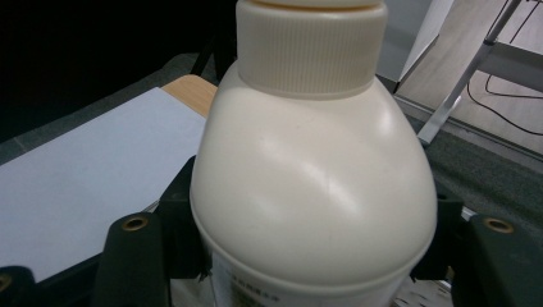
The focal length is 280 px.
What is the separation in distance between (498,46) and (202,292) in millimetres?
1538

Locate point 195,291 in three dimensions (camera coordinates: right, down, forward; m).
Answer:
(-0.076, 0.139, 0.279)

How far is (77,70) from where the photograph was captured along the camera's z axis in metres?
1.222

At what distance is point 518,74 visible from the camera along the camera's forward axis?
123.8cm

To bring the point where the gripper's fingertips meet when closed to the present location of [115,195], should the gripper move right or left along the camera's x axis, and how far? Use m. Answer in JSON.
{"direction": "left", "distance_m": 0.208}

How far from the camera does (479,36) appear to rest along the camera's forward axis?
204.6cm

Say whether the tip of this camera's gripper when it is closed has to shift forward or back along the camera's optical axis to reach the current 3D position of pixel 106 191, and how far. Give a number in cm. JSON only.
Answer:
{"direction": "forward", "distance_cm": 24.6}

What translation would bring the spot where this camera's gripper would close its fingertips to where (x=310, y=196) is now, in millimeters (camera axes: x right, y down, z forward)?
(-1, 2, -57)

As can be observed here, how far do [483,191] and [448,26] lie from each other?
5.204ft

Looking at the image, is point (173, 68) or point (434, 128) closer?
point (434, 128)

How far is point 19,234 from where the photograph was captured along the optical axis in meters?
0.317

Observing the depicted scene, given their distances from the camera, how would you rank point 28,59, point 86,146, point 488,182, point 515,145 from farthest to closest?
point 515,145
point 488,182
point 28,59
point 86,146

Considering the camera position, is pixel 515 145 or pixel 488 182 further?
pixel 515 145

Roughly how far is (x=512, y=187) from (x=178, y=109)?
138.3 centimetres

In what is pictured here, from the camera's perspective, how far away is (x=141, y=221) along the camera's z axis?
0.070 meters

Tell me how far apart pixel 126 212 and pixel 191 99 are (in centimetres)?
25.1

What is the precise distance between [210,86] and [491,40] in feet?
4.292

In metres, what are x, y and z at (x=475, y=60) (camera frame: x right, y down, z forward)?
(0.942, -0.425, 1.270)

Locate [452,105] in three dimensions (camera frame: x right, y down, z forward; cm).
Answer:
(93.9, -24.6, 142.9)

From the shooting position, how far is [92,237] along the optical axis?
1.040 feet

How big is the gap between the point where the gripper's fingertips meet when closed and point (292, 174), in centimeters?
5.5

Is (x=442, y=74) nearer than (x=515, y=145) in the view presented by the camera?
No

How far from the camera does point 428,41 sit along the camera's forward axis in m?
1.718

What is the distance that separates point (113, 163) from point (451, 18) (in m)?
2.715

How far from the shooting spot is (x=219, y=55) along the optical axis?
145.7 cm

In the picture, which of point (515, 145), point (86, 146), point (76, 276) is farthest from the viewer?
point (515, 145)

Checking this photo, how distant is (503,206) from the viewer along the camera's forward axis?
1.102 meters
